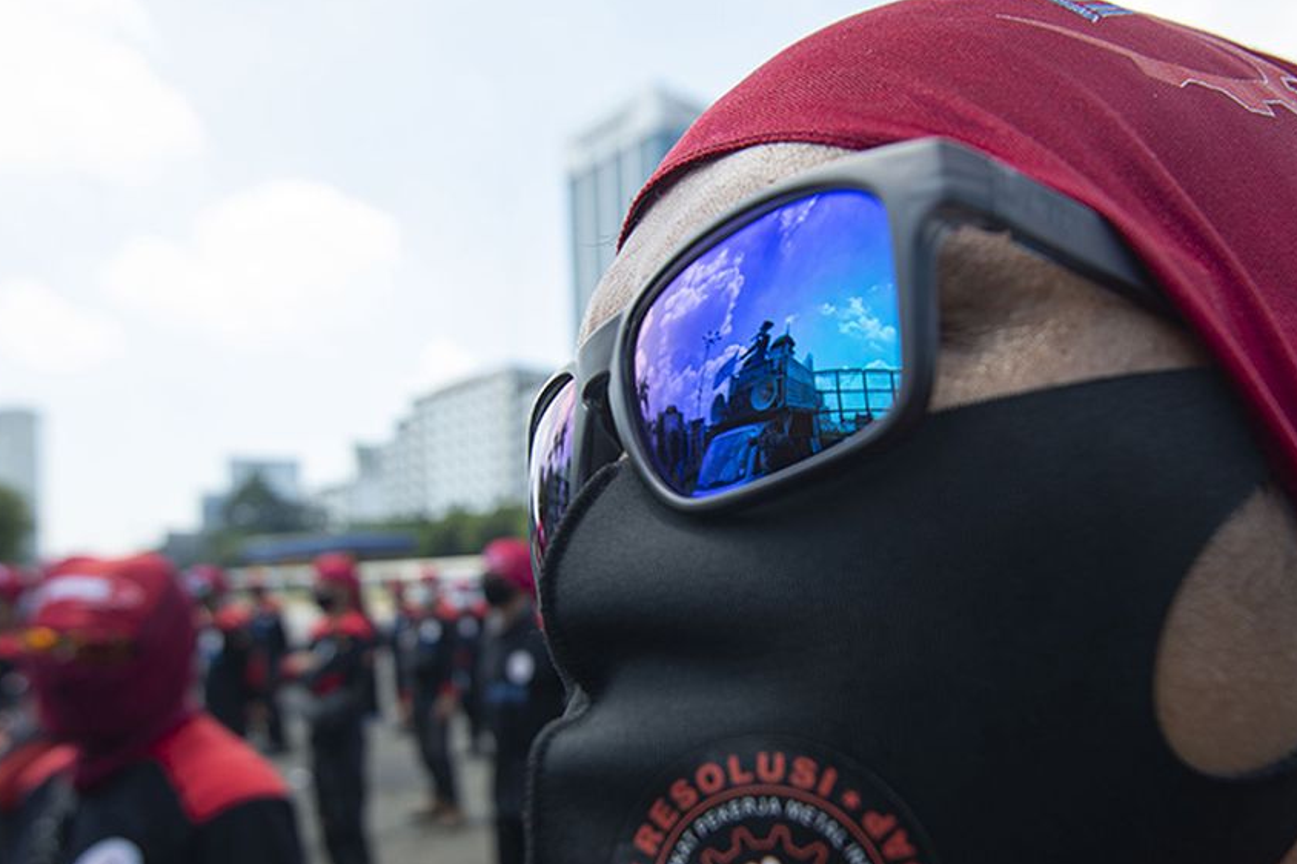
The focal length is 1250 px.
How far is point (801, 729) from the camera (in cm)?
22.6
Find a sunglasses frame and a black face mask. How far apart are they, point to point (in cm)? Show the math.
Sunglasses frame: at (915, 232), depth ~ 21.9 cm
Black face mask: at (887, 769), depth ~ 22.2 cm
Difference in the image plane ~ 9.5 cm
Depth difference = 22.2 - 21.9 = 0.3 cm
Total distance = sqrt(difference in the image plane**2 + depth difference**2) = sqrt(9.5**2 + 0.3**2) = 9.5 cm
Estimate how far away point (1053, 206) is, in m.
0.22
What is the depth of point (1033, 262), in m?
0.23
